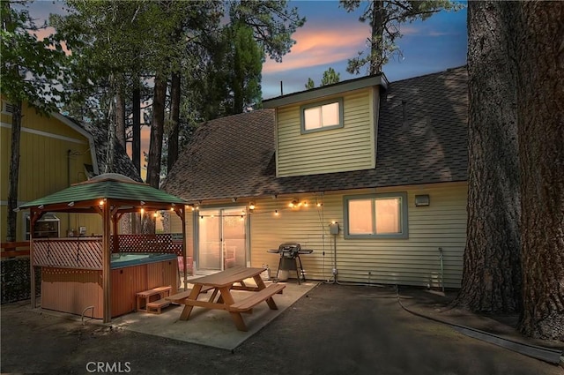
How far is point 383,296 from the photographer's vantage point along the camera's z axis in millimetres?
6969

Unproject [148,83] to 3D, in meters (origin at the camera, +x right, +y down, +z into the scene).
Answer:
(-8.07, -6.28, 18.98)

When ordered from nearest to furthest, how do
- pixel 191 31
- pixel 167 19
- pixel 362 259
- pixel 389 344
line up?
pixel 389 344
pixel 362 259
pixel 167 19
pixel 191 31

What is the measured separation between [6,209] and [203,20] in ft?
38.3

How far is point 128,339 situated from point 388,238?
6008 millimetres

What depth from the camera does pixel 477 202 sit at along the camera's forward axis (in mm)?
5551

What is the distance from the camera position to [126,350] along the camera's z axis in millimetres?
4312

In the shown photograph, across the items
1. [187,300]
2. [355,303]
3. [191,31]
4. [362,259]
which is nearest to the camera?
[187,300]

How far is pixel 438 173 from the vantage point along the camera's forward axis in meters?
7.20

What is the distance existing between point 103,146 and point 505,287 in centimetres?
1347

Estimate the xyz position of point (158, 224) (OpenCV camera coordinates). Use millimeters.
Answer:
(-11220, 3354, 28469)

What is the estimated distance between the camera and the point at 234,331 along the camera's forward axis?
491 centimetres

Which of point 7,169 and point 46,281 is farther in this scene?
point 7,169

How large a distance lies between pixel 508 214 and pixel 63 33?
1089 centimetres

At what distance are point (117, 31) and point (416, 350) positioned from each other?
12.4 meters

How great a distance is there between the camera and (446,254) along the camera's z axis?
24.1 ft

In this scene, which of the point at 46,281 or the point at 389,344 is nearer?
the point at 389,344

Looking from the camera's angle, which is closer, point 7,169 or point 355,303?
point 355,303

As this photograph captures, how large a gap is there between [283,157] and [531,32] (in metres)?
6.49

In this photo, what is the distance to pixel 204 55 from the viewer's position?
1666 centimetres

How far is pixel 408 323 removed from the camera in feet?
16.7

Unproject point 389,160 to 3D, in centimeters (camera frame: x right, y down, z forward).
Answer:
(282, -71, 822)

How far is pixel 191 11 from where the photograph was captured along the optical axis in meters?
13.0
